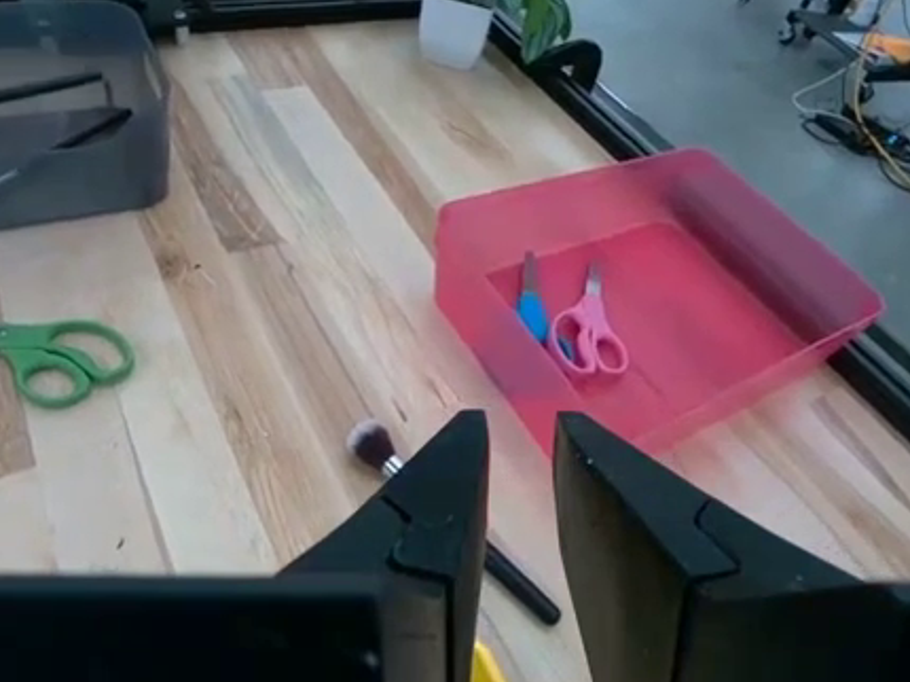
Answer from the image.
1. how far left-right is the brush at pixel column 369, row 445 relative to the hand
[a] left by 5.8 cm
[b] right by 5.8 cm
[a]
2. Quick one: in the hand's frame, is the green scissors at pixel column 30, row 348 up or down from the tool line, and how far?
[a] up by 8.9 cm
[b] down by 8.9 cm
[b]
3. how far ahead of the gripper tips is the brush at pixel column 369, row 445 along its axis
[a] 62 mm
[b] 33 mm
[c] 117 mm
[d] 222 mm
[d]
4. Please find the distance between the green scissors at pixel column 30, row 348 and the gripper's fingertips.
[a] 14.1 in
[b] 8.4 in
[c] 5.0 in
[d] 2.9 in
[a]
